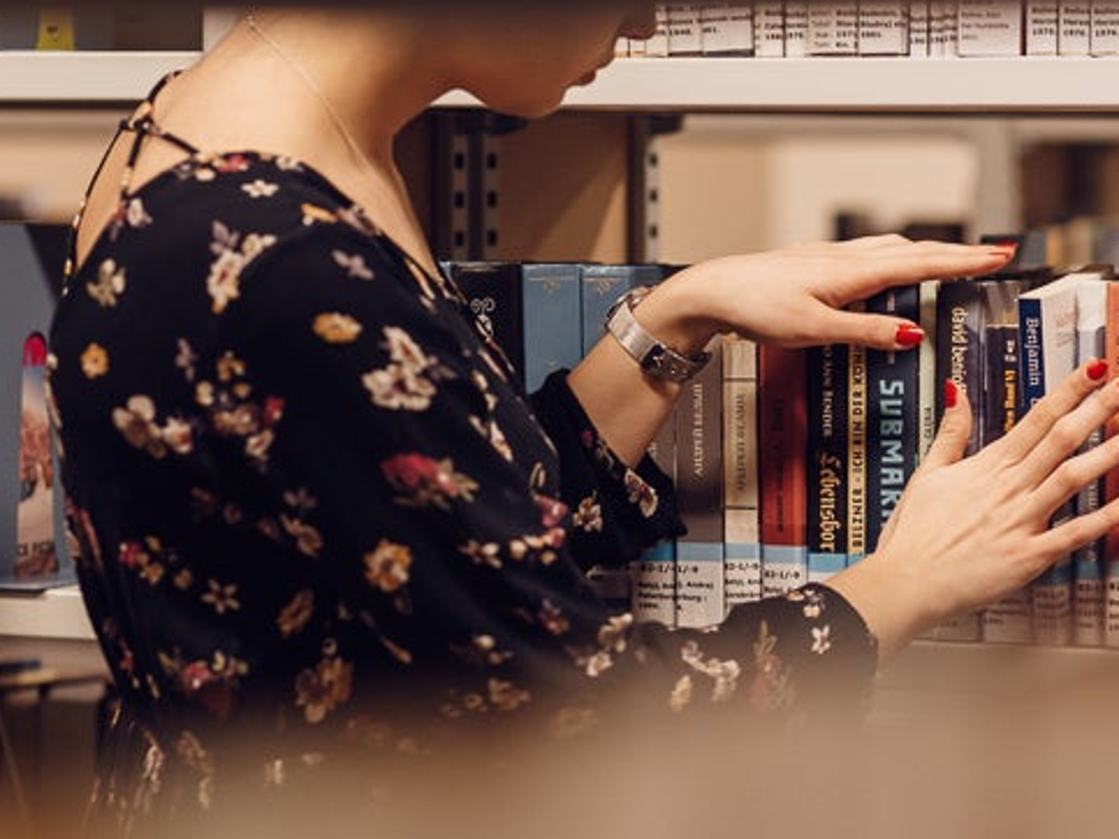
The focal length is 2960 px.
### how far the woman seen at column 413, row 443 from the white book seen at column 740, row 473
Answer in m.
Approximately 0.51 meters.

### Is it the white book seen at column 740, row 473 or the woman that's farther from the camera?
It's the white book.

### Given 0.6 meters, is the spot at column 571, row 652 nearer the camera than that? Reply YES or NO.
NO

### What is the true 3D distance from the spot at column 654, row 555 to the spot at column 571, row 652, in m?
Approximately 0.46 meters.

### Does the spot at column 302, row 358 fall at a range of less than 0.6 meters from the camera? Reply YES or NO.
NO

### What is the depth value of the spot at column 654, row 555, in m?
Looks like 1.88 meters.

